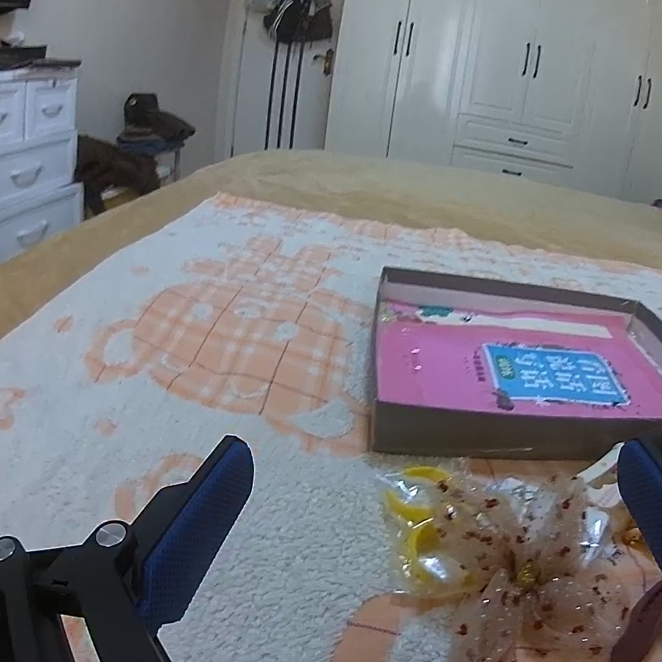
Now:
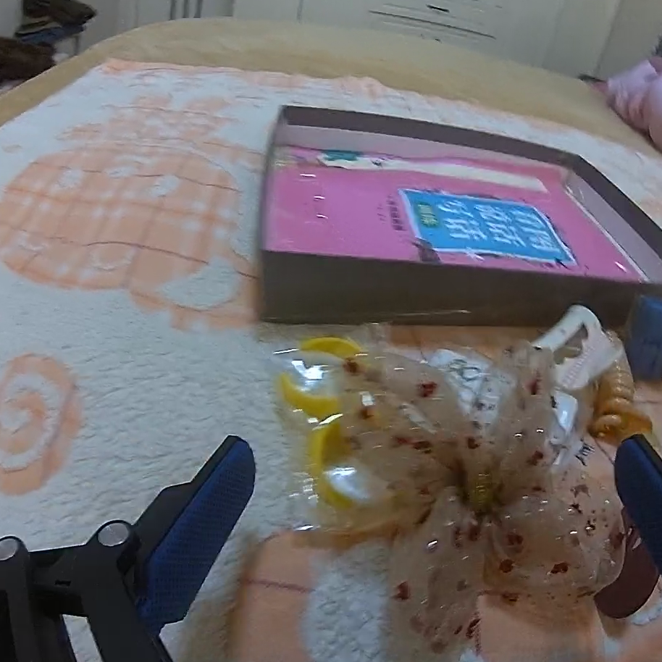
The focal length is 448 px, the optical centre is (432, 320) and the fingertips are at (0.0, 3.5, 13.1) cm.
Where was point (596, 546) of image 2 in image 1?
[607, 615]
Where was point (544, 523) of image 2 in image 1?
[569, 597]
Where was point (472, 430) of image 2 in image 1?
[522, 531]
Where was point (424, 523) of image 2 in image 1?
[483, 591]
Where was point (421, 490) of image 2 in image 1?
[483, 568]
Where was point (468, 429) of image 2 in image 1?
[519, 530]
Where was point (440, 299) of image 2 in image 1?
[511, 439]
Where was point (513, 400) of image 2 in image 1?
[553, 512]
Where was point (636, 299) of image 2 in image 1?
out of view
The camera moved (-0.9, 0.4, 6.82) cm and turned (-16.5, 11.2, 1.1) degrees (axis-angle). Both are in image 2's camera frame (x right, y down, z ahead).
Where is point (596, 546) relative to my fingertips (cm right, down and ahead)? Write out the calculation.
In image 1: (607, 615)
Lens distortion: too large to triangulate
Depth by eye ≈ 12.2 cm
Right of the camera ≈ 5.2 cm
Down from the camera ≈ 7.2 cm
Offset = (right, down, depth) - fingertips = (5.2, 7.2, 12.2) - (0.0, 3.5, 13.1) = (5.2, 3.7, -0.9) cm
Between the fingers? no
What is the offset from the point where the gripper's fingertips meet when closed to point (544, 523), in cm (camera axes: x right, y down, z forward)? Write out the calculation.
In image 1: (569, 597)
Lens distortion: too large to triangulate
Depth by eye ≈ 12.4 cm
Right of the camera ≈ 3.4 cm
Down from the camera ≈ 6.2 cm
Offset = (right, down, depth) - fingertips = (3.4, 6.2, 12.4) - (0.0, 3.5, 13.1) = (3.4, 2.7, -0.7) cm
Between the fingers? no
